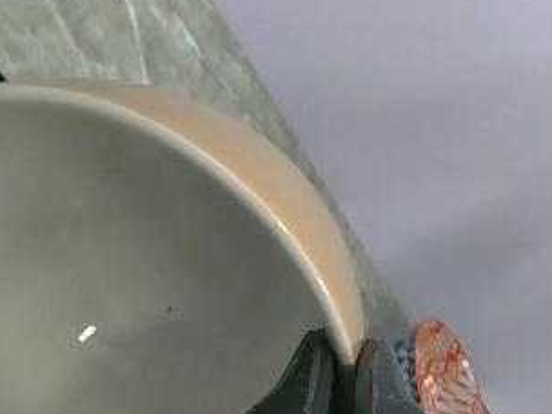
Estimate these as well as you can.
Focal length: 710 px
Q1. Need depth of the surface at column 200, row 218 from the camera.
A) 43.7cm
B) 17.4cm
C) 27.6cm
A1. B) 17.4cm

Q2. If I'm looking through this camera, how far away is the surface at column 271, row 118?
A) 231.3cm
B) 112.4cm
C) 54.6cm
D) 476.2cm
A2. C) 54.6cm

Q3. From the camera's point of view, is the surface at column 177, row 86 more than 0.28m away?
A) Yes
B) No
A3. A) Yes

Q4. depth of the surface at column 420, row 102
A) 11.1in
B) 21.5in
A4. B) 21.5in

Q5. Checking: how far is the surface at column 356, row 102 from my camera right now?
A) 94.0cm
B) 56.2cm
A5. B) 56.2cm

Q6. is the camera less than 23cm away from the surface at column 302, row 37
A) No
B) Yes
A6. A) No

